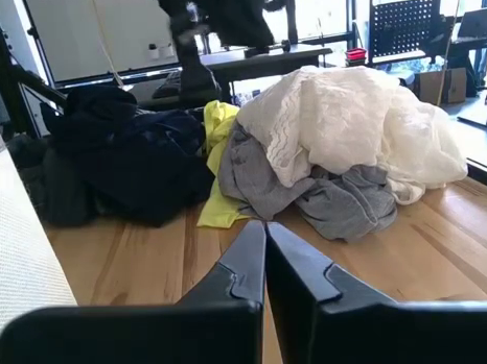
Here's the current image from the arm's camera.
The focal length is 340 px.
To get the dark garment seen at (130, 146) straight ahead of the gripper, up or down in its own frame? down
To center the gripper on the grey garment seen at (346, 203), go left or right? right
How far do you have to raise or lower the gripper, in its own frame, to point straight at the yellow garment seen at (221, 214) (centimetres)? down by 15.8 centimetres
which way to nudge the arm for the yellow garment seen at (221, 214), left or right left
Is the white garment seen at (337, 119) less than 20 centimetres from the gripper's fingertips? nope
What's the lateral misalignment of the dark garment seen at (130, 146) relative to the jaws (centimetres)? left by 16.6 centimetres
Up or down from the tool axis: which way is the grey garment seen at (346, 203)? down
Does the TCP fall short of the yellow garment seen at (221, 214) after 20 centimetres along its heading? yep
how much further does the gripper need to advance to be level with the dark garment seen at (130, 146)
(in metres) 0.386 metres
